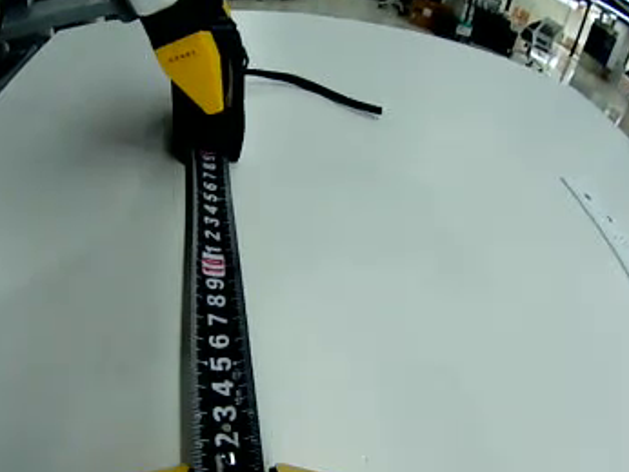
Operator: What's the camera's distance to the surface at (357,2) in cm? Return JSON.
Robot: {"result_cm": 435.3}
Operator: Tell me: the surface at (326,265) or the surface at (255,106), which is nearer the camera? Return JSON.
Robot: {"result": "surface at (326,265)"}
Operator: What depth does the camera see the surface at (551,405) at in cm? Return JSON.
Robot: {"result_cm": 16.9}
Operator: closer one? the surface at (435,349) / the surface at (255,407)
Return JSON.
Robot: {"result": "surface at (255,407)"}
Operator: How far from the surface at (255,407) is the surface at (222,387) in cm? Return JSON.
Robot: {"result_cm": 1.4}
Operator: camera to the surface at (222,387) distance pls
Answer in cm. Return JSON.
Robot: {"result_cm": 12.4}
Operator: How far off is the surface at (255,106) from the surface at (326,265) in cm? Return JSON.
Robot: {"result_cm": 17.3}
